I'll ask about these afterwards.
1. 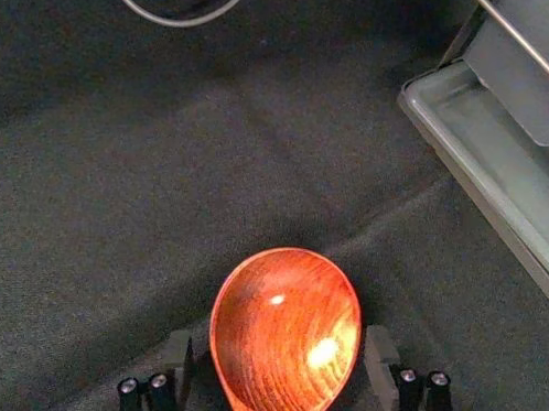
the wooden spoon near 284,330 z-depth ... 18.9 centimeters.
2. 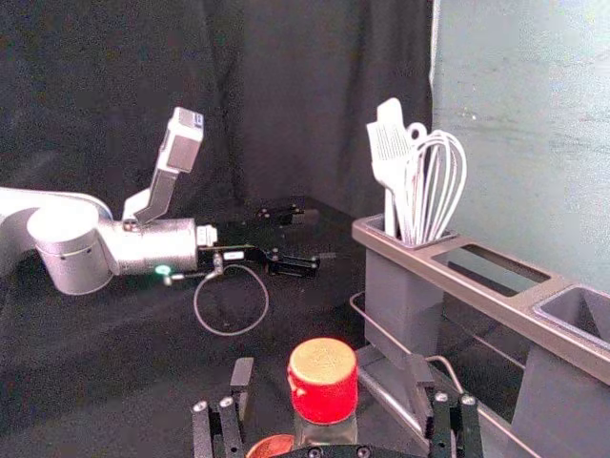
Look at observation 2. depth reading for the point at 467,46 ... 78.7 centimeters.
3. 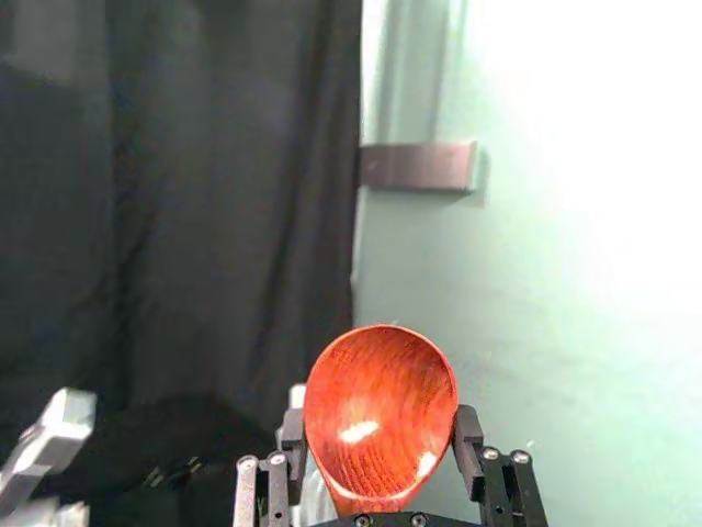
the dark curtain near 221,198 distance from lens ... 82.9 centimeters.
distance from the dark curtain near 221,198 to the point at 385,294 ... 40.1 centimeters.
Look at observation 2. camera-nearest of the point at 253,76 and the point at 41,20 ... The point at 41,20.
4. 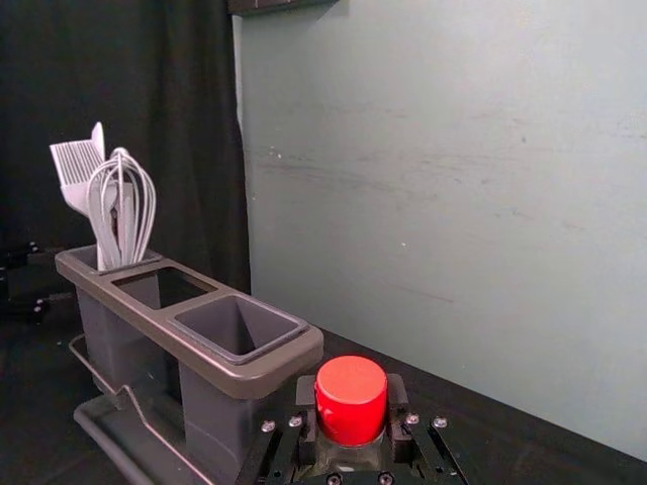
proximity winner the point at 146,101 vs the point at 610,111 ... The point at 610,111.
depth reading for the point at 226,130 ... 91.5 centimeters.
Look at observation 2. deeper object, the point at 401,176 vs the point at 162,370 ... The point at 162,370.
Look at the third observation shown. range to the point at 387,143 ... 91.6 centimeters.
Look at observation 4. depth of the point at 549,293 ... 63.6 centimeters.
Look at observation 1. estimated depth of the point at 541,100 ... 18.9 centimeters.
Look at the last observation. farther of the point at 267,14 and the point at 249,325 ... The point at 267,14.
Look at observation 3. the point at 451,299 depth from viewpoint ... 85.2 centimeters.
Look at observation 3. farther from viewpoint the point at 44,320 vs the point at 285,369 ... The point at 285,369.
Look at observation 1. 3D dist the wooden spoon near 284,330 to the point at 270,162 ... 8.8 centimeters.
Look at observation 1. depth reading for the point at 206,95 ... 24.5 centimeters.
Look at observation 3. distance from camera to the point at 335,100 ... 91.4 centimeters.
